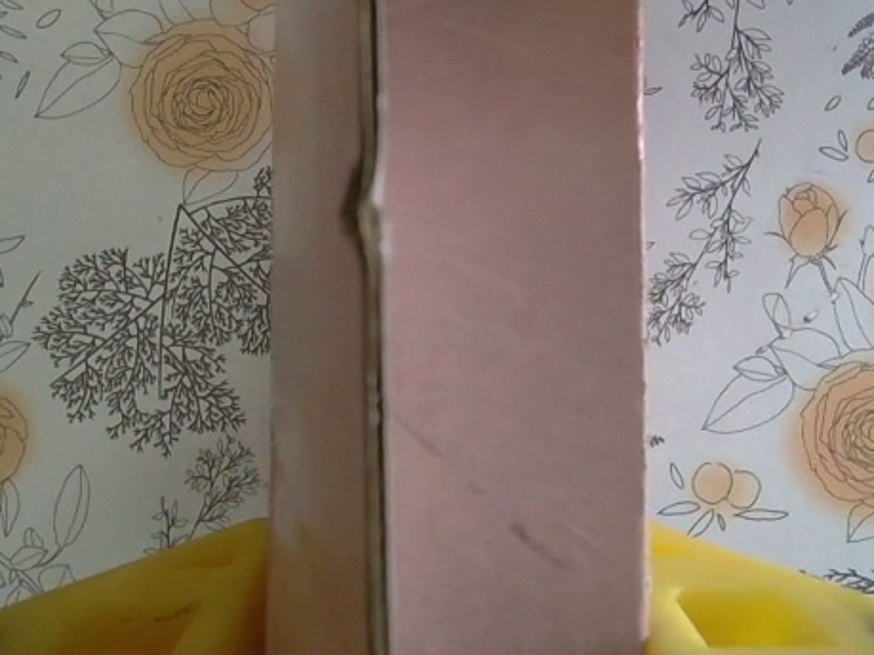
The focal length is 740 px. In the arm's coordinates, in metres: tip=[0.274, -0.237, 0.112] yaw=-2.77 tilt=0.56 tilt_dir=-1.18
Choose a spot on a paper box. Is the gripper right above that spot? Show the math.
Paper box: at (459, 457)
Spot straight below the gripper: (435, 550)
Gap right in the image ≈ 0.003 m
Gap up in the image ≈ 0.015 m
Image right, in the arm's axes = (cos(yaw), sin(yaw)) = (cos(-2.77), sin(-2.77)) = (-0.932, -0.363)
Image up, in the arm's axes = (-sin(yaw), cos(yaw)) = (0.363, -0.932)
Move = gap right * image right + gap up * image up = 0.003 * (-0.932, -0.363) + 0.015 * (0.363, -0.932) = (0.003, -0.015) m
New position = tip + move = (0.274, -0.237) + (0.003, -0.015) = (0.277, -0.252) m
Distance to move = sqrt(0.003^2 + (-0.015)^2) = 0.015 m
Lined up (within 0.02 m)? 0.015 < 0.02, so yes
